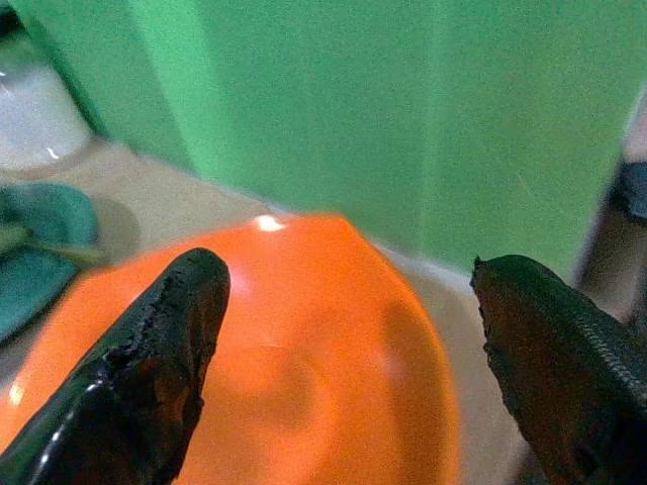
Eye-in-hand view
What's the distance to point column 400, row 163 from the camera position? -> 25.0 cm
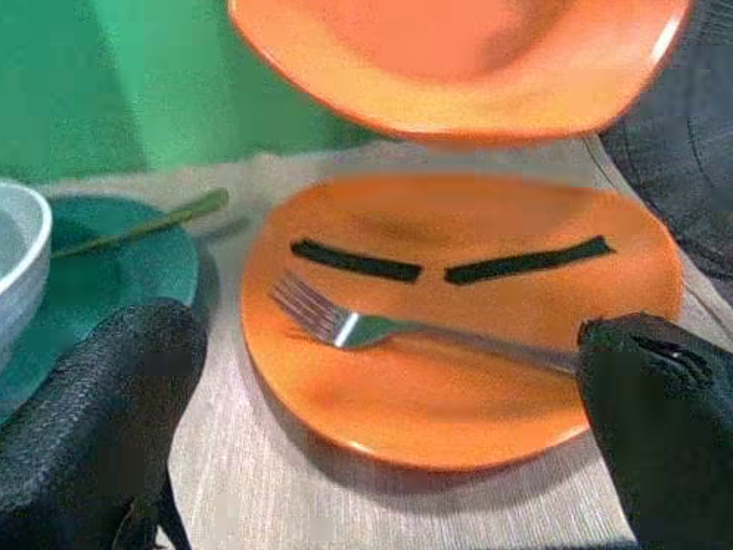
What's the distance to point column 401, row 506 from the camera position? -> 23.4 cm
